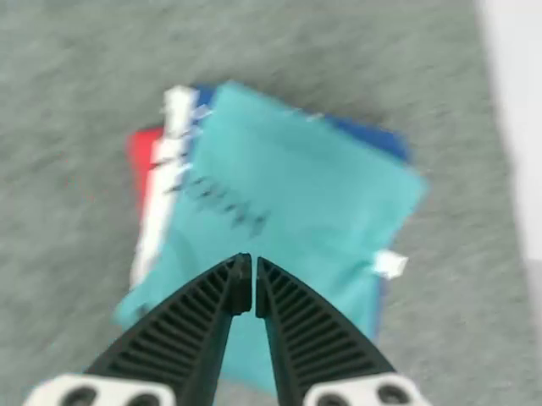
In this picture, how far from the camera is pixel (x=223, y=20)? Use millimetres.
About 311 millimetres.

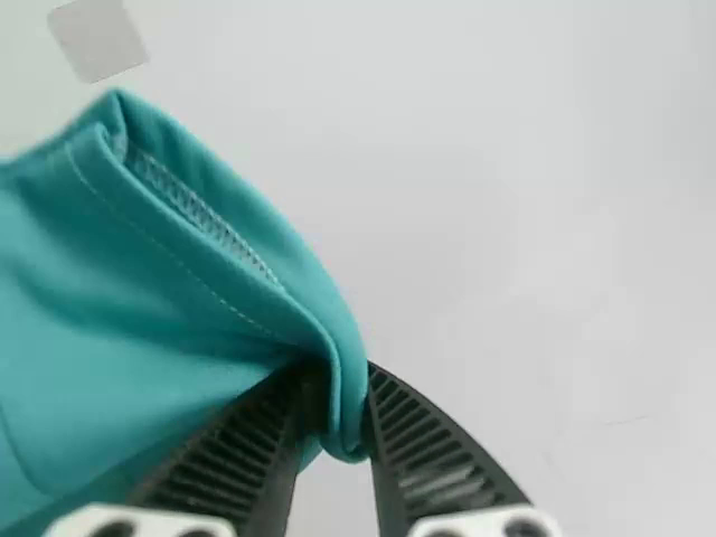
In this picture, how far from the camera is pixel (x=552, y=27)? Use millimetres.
About 538 millimetres.

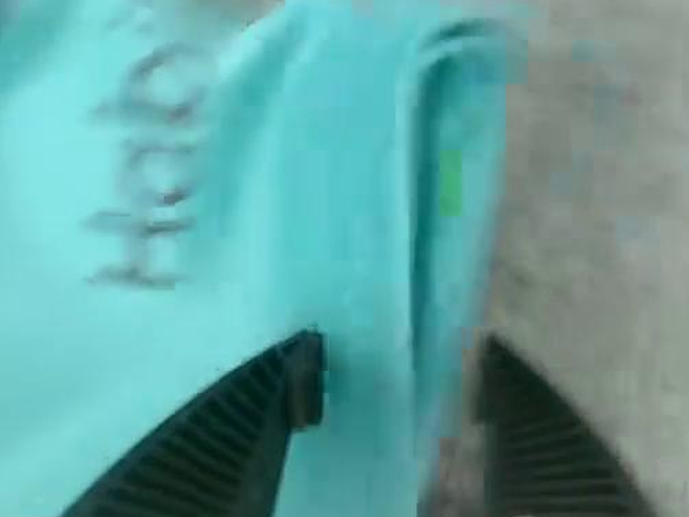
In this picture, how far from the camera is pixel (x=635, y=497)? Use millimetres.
About 87 millimetres.

